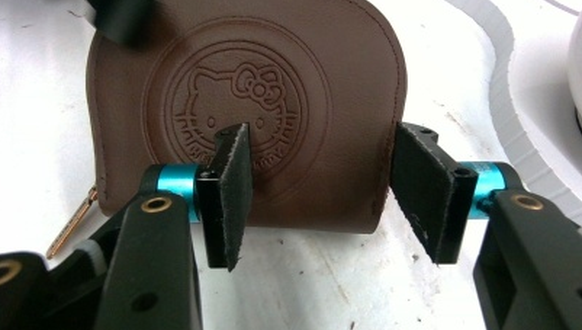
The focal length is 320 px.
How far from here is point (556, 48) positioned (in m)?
0.177

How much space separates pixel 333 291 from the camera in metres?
0.116

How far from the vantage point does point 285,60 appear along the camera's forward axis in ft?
0.317

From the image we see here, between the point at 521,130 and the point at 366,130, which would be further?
the point at 521,130

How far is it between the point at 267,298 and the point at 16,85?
0.159 metres

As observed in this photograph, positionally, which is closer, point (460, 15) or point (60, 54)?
point (60, 54)

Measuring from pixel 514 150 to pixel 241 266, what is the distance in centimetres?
13.8

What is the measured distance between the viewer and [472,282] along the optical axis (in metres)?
0.120

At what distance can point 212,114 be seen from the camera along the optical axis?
10.0 cm

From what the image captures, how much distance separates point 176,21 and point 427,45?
0.512ft

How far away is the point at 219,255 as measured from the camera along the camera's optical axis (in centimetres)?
7.7

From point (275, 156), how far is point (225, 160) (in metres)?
0.025

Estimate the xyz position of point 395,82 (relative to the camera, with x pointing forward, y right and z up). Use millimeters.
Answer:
(98, 33, 26)

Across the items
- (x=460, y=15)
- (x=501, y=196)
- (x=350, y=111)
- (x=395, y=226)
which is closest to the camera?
(x=501, y=196)

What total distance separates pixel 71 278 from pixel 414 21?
0.727ft

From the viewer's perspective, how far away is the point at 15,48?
0.168 metres

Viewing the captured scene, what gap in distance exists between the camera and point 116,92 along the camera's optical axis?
0.329 ft

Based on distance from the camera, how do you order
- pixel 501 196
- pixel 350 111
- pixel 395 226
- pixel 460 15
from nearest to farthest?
pixel 501 196 → pixel 350 111 → pixel 395 226 → pixel 460 15

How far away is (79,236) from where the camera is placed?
0.399ft

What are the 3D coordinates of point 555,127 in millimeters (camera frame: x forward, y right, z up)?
(147, 126, 18)

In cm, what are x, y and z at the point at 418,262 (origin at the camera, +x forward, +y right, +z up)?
(12.3, 5.0, -3.8)

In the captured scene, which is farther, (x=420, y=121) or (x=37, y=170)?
(x=420, y=121)
